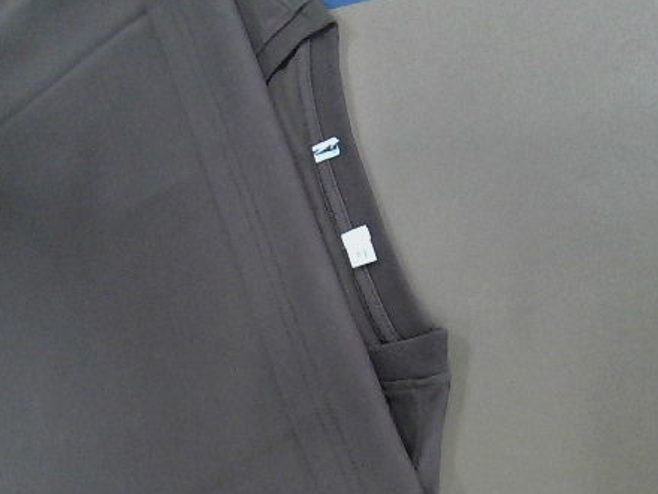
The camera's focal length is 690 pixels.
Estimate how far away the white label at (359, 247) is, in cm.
32.6
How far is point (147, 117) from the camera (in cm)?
38.8
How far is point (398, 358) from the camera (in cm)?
31.2
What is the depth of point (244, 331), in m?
0.348
